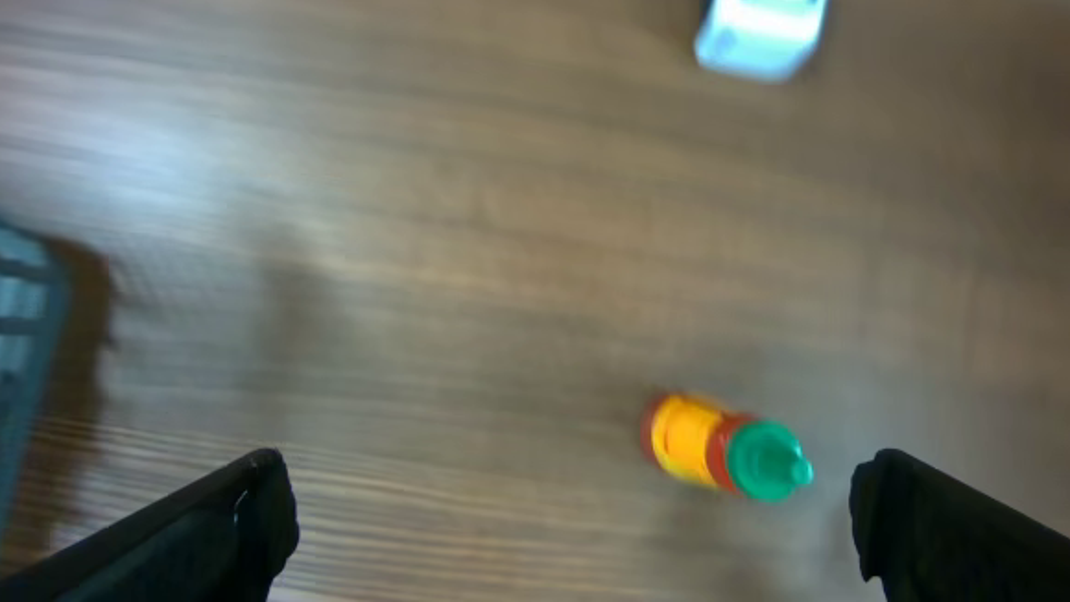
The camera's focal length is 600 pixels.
Could a parallel gripper set to 0.63 inches close around the green lid? Answer yes or no.
No.
Depth reading at the green lid in inches? No need to be exact. Answer in a sentence.
I'd estimate 12 inches.
